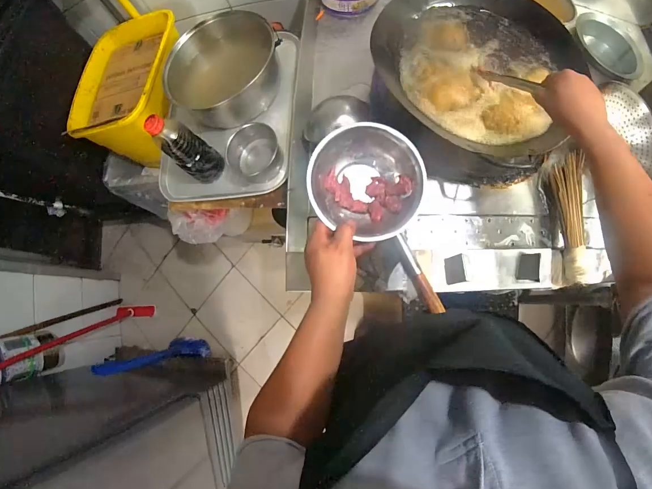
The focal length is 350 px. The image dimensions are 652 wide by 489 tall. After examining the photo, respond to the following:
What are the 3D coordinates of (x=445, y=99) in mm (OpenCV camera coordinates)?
(209, -269, 573)

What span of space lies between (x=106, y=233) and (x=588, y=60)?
203.7cm

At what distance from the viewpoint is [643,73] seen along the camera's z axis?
61.3cm

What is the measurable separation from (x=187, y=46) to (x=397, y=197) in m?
0.65

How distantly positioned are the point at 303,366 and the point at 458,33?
683 mm

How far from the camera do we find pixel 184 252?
1.45m

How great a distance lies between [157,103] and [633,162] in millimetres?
1063

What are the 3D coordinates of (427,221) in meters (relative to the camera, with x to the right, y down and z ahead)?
(0.205, -0.047, 0.688)

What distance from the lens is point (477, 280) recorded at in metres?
0.62

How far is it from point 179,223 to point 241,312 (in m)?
0.65

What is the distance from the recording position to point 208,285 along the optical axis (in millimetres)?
1434

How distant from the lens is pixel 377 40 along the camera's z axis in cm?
57.0

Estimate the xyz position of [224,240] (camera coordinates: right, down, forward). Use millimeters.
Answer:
(-440, -19, 1468)

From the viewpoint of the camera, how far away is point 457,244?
666mm

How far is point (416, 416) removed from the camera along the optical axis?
24.6 cm

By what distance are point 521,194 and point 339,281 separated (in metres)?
0.49

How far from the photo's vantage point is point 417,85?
0.59 m

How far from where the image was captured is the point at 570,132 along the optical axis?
13.12 inches
